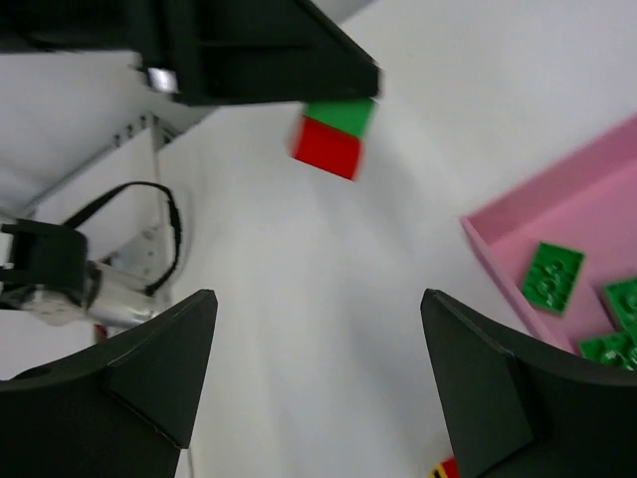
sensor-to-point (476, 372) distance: 9.9 centimetres
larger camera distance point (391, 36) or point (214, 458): point (391, 36)
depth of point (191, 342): 12.2 centimetres
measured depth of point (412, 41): 45.6 centimetres
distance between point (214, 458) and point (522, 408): 37.2 centimetres
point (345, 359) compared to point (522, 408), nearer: point (522, 408)
